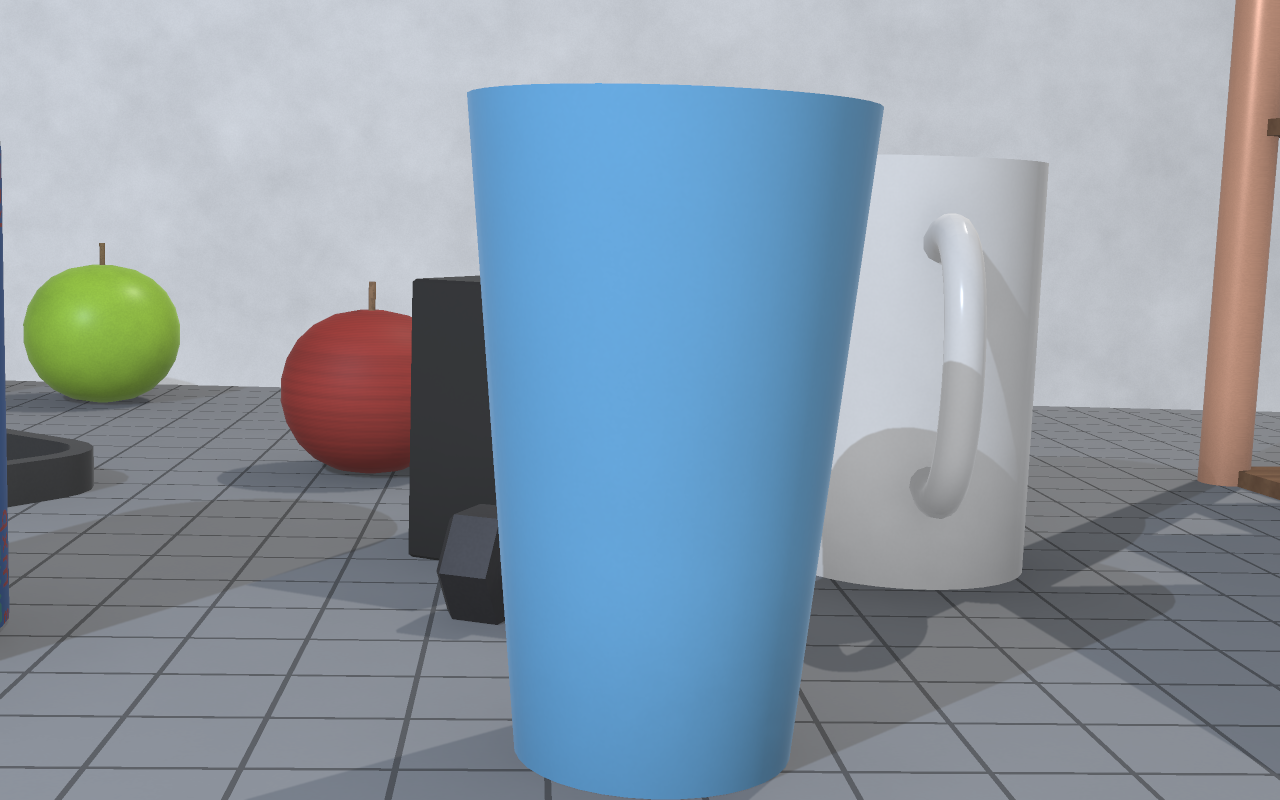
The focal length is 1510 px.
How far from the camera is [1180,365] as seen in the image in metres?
1.03

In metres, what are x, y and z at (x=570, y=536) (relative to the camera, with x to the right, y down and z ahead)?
(-0.011, 0.022, 0.243)

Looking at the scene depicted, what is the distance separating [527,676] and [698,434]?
0.178 feet

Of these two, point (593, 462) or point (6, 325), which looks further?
point (6, 325)

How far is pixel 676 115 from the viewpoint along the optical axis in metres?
0.23

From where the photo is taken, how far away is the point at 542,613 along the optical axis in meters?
0.25

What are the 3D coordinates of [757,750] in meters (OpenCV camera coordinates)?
(0.020, 0.059, 0.254)

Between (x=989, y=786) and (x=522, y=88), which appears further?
(x=989, y=786)

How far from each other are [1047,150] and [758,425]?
821mm

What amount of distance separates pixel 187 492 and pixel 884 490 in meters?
0.23

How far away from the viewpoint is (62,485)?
47.8 cm

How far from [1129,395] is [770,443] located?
33.29 inches

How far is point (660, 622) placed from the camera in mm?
242

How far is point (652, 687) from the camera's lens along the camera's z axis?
0.802 ft

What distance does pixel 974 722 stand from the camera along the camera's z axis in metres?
0.29

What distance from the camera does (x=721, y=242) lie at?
0.754ft

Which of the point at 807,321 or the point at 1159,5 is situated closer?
the point at 807,321

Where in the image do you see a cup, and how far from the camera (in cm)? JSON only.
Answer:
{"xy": [664, 412], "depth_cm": 23.5}
